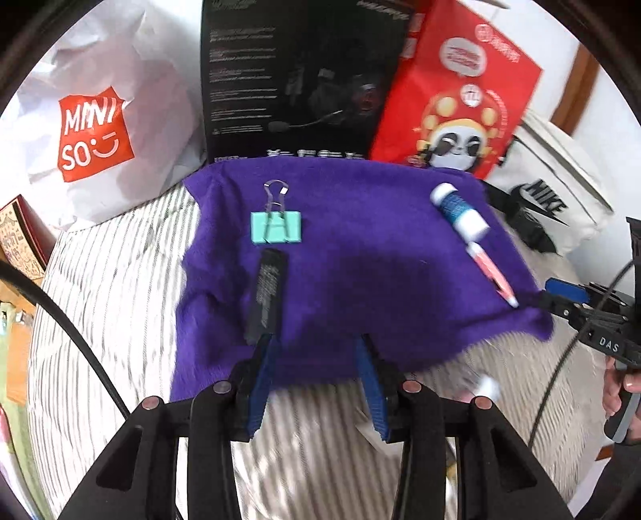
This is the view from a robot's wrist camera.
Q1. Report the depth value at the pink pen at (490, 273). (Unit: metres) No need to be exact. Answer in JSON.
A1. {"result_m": 0.23}

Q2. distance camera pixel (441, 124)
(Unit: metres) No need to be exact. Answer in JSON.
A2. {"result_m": 0.24}

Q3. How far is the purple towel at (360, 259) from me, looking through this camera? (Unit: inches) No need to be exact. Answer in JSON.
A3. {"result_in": 9}

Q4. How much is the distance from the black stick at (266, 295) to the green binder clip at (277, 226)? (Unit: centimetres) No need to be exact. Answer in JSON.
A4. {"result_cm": 7}

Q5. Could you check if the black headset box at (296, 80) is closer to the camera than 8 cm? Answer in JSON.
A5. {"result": false}

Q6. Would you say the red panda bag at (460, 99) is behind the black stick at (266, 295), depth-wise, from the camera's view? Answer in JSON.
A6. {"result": true}

